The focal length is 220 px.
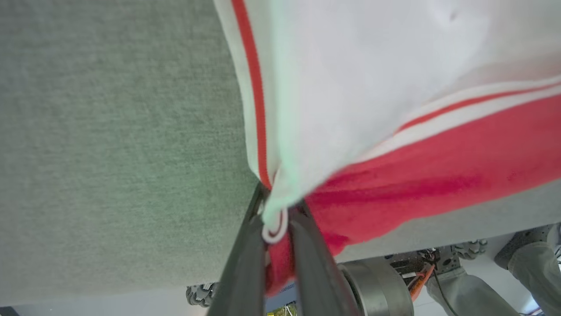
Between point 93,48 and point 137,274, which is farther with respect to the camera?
point 137,274

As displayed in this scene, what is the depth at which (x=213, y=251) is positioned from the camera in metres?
0.116

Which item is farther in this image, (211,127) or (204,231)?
(204,231)

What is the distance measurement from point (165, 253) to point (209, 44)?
0.352 feet

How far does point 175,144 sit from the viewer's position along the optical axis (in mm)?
82

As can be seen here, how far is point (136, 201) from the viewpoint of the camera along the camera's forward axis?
95 millimetres

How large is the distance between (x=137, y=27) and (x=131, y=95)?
0.072ft

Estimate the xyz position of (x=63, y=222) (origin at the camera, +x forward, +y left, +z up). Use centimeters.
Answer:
(9.7, 10.3, -3.4)

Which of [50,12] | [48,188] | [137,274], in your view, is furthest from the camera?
[137,274]

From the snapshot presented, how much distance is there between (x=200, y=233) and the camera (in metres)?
0.108

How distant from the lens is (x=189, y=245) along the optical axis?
4.43 inches

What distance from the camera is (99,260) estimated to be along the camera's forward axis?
0.113 metres

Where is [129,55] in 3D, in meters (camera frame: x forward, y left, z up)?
(0.067, 0.048, 0.030)

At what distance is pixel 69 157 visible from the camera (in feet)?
0.270

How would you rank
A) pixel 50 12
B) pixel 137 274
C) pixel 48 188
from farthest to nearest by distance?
pixel 137 274 → pixel 48 188 → pixel 50 12

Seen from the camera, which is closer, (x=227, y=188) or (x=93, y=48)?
(x=93, y=48)

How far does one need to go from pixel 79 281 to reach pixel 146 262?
4.8 cm

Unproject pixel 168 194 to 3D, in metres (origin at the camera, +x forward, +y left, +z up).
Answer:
(0.094, 0.049, -0.019)

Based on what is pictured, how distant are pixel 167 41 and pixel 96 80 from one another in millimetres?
29

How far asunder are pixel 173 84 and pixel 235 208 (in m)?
0.059

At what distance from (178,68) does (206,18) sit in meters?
0.018

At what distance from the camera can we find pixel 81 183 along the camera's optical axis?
89 millimetres

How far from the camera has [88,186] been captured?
8.9 cm
